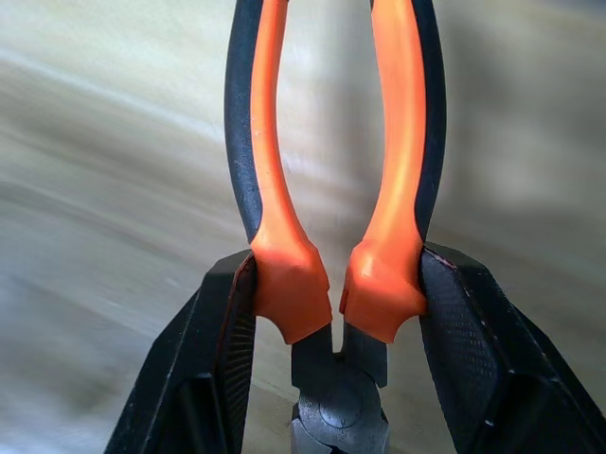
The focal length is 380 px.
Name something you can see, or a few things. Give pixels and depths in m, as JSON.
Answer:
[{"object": "small pliers", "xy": [395, 206], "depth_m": 0.084}]

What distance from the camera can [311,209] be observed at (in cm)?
14.5

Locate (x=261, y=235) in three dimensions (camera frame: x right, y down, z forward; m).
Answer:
(-0.008, 0.002, 0.085)

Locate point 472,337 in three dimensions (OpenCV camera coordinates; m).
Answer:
(0.031, 0.020, 0.067)

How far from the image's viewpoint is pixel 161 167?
0.15m

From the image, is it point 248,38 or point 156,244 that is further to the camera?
point 156,244

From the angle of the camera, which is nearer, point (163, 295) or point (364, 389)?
point (364, 389)

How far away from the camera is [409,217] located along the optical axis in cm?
8.4

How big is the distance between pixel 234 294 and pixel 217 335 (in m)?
0.01

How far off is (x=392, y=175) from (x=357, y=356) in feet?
0.14

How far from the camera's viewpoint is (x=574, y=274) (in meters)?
0.13

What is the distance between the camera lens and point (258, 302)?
88mm

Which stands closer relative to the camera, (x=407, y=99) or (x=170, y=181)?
(x=407, y=99)

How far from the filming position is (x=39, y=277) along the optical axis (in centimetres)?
15.2

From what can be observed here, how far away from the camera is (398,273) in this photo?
0.08 m

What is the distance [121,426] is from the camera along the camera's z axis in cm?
5.6

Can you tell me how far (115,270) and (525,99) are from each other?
17.3cm

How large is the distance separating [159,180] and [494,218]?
130mm
